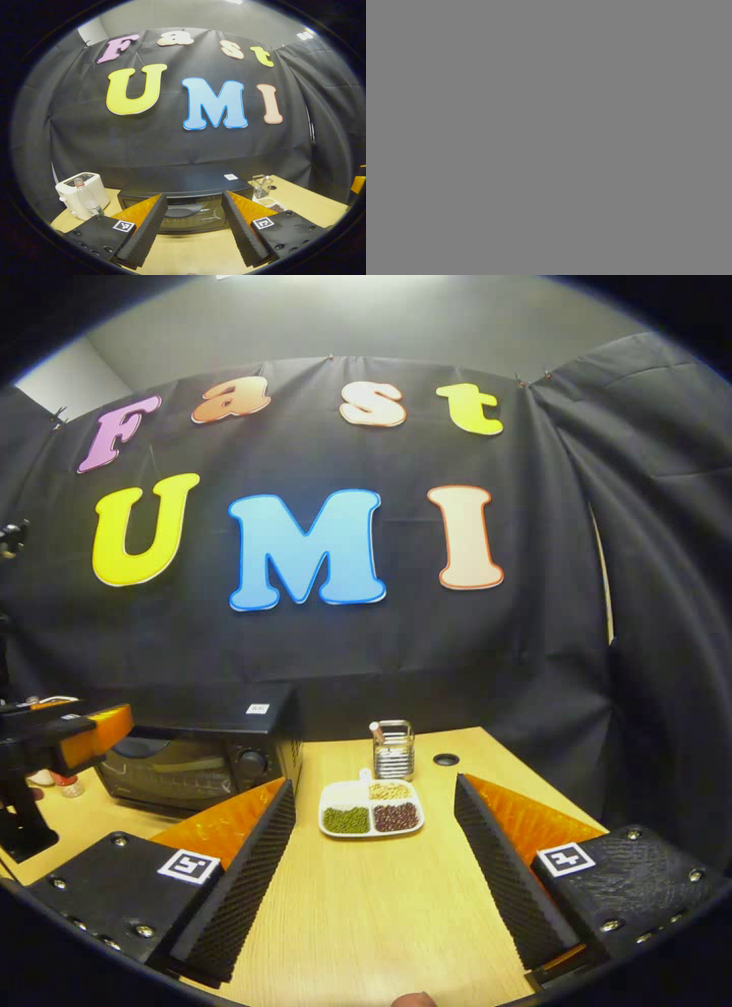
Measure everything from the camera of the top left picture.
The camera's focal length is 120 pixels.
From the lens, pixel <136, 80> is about 586 mm away.
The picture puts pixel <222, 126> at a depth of 602 mm.
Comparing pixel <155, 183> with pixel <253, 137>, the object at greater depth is pixel <253, 137>.
